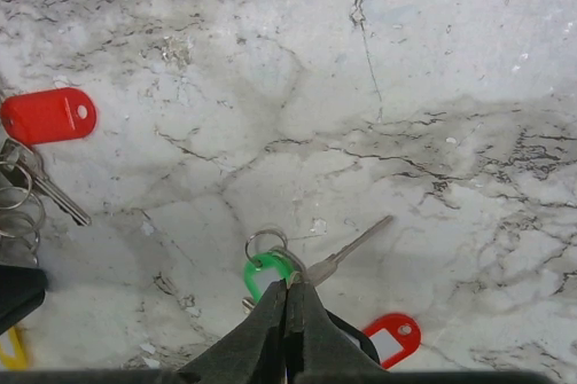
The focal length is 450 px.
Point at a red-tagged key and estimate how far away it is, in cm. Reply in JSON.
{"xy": [60, 114], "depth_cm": 20.1}
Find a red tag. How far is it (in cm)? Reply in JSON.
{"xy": [394, 334], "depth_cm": 20.0}
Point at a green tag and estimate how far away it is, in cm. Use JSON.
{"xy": [274, 268], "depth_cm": 19.9}
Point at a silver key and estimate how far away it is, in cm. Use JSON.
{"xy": [320, 271], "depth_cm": 19.9}
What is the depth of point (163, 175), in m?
0.201
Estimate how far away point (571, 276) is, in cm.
17.8
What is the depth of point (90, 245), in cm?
22.2
